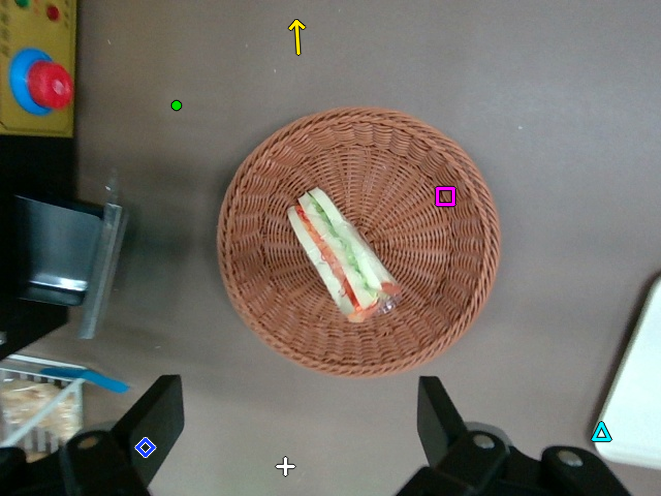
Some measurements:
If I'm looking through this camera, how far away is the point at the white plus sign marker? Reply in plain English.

From where the picture was taken, the point at the white plus sign marker is about 578 millimetres away.

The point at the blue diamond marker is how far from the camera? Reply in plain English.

Looking through the camera, the point at the blue diamond marker is about 119 millimetres away.

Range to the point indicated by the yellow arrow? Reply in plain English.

Seen from the camera, the point indicated by the yellow arrow lies at a depth of 409 millimetres.

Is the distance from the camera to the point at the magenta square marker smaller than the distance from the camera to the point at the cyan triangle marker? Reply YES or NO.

YES

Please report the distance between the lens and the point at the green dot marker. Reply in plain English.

The camera sees the point at the green dot marker at a depth of 443 millimetres.

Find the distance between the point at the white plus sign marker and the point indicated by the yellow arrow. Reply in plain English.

The segment joining the point at the white plus sign marker and the point indicated by the yellow arrow has a length of 574 millimetres.

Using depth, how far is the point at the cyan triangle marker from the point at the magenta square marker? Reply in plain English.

Straight-line distance, the point at the cyan triangle marker to the point at the magenta square marker: 372 millimetres.

